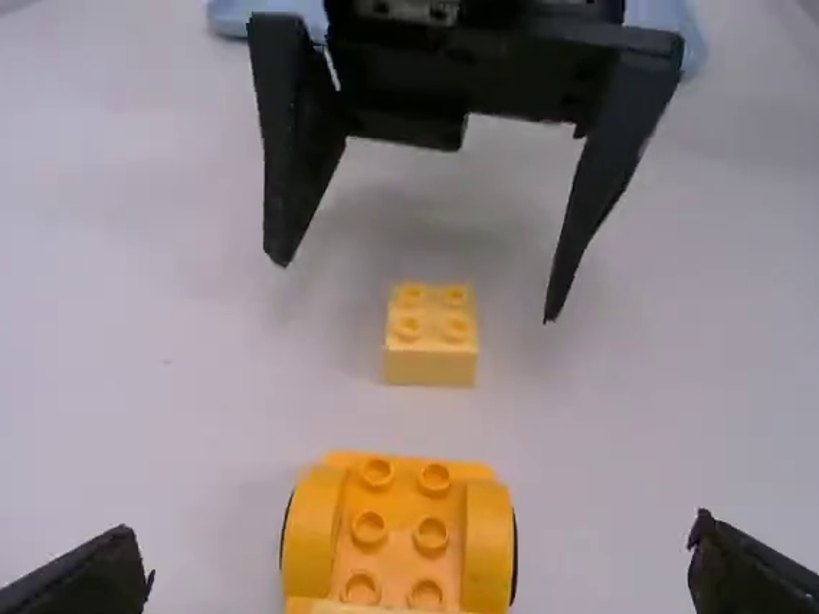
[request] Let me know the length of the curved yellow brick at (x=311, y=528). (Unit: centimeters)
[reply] 3.3
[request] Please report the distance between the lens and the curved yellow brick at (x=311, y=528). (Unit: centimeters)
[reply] 13.7
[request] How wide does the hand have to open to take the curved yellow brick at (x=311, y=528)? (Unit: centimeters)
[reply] 1.3
